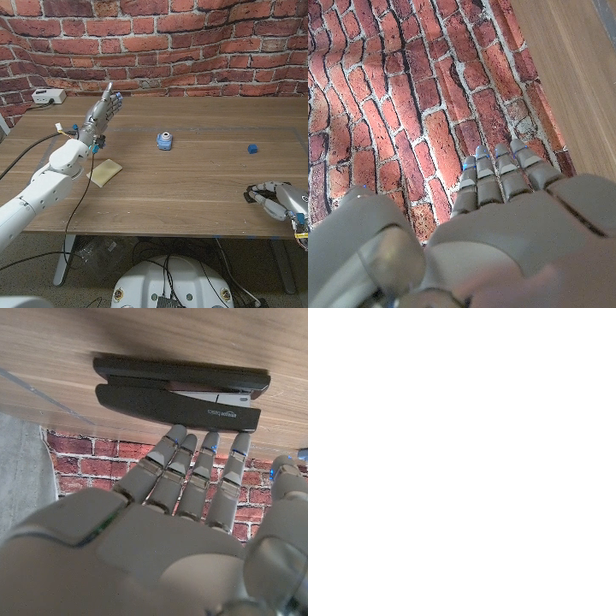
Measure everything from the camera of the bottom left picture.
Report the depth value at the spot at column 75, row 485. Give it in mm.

approx. 831 mm

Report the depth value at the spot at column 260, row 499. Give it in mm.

approx. 703 mm

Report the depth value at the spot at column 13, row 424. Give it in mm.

approx. 624 mm

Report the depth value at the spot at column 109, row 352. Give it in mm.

approx. 186 mm

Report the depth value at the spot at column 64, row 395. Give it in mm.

approx. 340 mm

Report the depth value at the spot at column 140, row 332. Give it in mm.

approx. 148 mm

